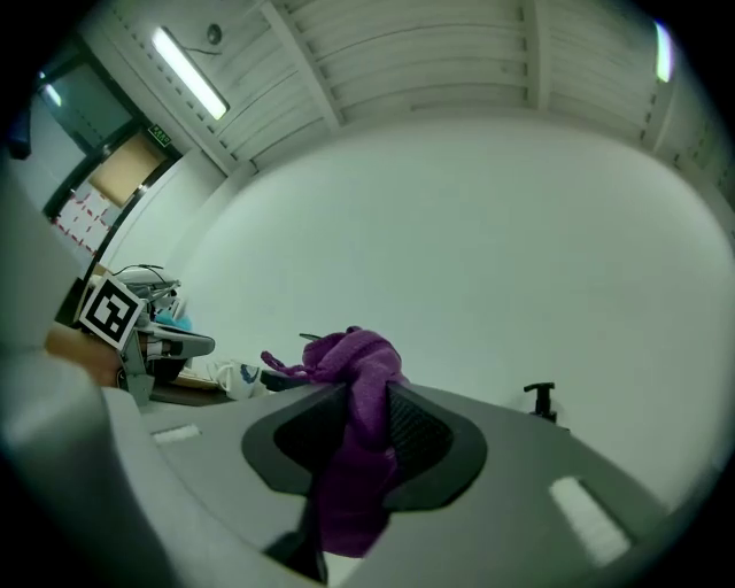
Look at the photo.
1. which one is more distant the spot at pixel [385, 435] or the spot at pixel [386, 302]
Looking at the spot at pixel [385, 435] and the spot at pixel [386, 302], the one further back is the spot at pixel [386, 302].
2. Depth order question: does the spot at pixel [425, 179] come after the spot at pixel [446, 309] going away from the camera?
yes
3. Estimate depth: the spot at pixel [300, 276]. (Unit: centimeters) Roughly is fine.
The depth at the spot at pixel [300, 276] is 49cm.
